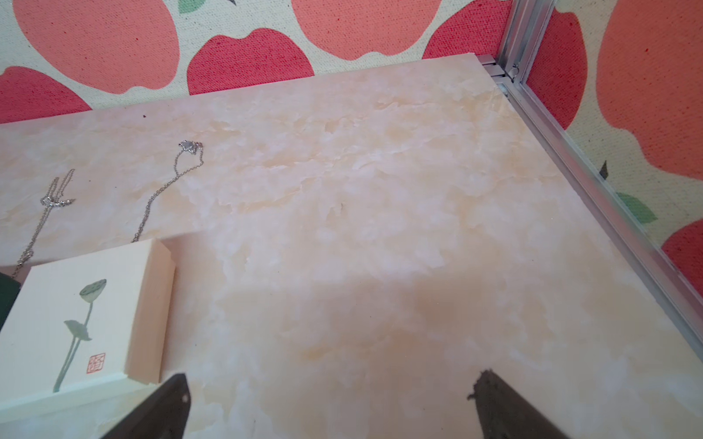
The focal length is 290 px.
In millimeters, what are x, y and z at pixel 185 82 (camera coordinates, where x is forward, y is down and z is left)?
(412, -186, 243)

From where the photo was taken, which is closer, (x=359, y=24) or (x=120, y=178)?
(x=120, y=178)

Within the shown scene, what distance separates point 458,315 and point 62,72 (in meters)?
0.567

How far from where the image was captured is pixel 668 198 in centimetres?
28.7

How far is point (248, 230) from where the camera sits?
0.243 metres

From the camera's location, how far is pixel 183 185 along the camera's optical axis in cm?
28.1

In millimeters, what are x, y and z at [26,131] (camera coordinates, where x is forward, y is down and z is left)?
(357, -109, 432)

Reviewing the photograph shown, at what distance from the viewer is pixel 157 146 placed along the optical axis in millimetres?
322

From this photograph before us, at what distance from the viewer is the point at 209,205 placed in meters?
0.263

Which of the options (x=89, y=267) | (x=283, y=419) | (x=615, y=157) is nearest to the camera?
(x=283, y=419)

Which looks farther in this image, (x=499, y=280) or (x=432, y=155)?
(x=432, y=155)

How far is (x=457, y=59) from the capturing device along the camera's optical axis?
39.2cm

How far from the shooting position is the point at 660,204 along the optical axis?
292 millimetres

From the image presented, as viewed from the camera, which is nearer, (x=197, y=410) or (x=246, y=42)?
(x=197, y=410)

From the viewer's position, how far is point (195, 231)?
0.245 metres

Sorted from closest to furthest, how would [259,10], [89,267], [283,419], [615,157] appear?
[283,419] < [89,267] < [615,157] < [259,10]

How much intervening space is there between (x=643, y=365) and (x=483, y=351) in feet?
0.275

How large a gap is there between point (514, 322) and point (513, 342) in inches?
0.48

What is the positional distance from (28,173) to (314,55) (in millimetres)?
370

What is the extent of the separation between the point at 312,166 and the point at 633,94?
31.9 cm

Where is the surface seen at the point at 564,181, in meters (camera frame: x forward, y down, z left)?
(0.262, -0.029, -0.178)

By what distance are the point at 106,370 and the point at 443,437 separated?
185mm

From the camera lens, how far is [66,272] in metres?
0.184
